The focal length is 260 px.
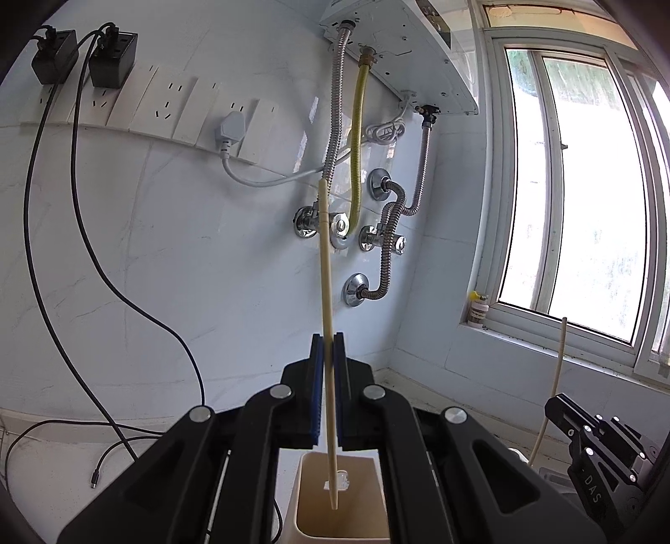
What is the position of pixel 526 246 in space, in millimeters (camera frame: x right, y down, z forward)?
(494, -88, 511)

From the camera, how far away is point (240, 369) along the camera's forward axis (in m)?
0.355

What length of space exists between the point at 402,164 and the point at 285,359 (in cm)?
45.1

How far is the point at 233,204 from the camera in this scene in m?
0.292

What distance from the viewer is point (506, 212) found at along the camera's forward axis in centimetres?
52.6

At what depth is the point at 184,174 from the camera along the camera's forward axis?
0.787 feet

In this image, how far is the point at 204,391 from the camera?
31.7cm

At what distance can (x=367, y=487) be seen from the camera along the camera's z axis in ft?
0.480

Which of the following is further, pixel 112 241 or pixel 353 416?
pixel 112 241

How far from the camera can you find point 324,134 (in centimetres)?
34.8

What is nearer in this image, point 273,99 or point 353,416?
point 353,416

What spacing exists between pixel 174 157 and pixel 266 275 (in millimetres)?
201

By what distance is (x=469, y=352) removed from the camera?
1.686ft

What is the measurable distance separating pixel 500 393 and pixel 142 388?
2.181ft

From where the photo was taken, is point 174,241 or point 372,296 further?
point 372,296

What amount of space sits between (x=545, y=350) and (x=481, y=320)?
18.2cm

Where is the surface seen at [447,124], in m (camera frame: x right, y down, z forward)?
(0.322, -0.431, 0.564)

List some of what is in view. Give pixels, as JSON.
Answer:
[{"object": "cream utensil holder", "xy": [341, 532]}, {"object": "socket strip", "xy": [138, 109]}, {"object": "pale chopstick", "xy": [324, 268]}]
